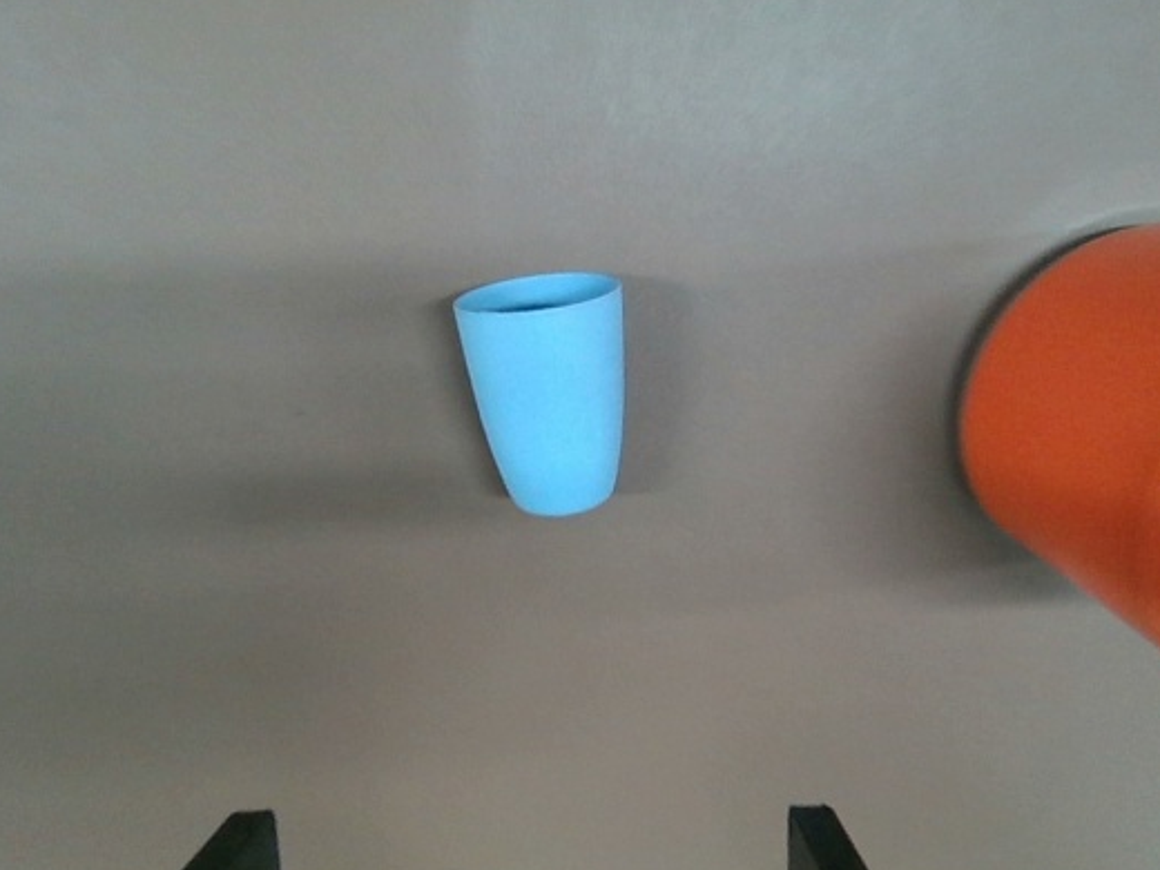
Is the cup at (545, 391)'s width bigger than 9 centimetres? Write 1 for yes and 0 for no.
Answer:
0
